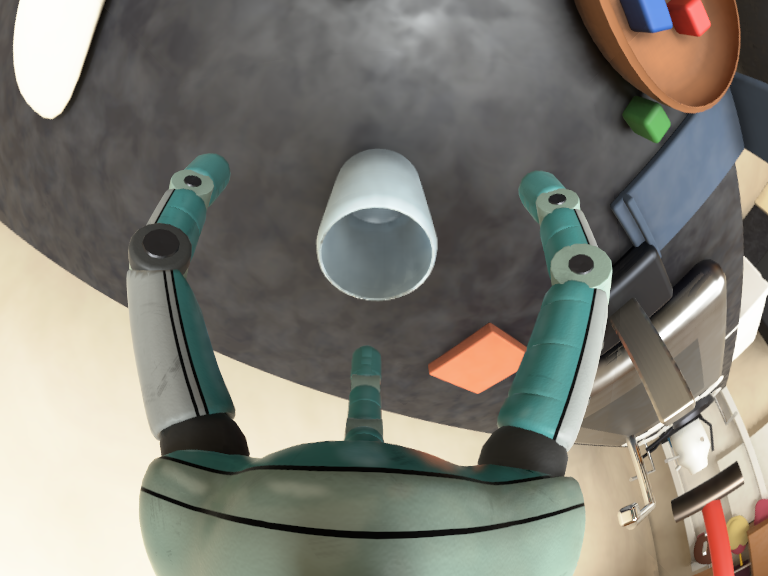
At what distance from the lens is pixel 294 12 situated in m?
0.14

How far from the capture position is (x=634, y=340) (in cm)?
25.5

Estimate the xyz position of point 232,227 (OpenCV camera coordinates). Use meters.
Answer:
(-0.144, -0.057, 0.257)

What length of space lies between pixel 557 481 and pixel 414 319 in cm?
30.4

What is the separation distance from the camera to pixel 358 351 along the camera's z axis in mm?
180

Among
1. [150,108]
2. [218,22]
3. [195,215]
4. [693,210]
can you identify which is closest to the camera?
[195,215]

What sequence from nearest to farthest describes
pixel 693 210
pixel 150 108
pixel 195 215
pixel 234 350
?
pixel 195 215, pixel 150 108, pixel 693 210, pixel 234 350

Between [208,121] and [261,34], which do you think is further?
[208,121]

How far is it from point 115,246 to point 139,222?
0.225 ft

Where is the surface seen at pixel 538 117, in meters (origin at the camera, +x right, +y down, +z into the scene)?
(0.123, -0.135, 0.191)

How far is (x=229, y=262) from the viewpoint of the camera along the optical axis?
28.4 centimetres

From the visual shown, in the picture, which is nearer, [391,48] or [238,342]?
[391,48]

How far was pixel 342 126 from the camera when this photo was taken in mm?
202

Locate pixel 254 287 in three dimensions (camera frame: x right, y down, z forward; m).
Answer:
(-0.141, -0.001, 0.308)

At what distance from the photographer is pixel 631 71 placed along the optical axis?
122 mm

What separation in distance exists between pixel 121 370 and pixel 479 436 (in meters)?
1.07

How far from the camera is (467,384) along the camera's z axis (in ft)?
1.35

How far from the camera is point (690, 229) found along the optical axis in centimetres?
24.5

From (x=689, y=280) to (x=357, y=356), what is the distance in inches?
18.87

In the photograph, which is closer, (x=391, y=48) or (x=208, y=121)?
(x=391, y=48)

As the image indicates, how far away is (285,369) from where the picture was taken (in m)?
0.41

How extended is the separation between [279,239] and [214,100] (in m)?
0.14
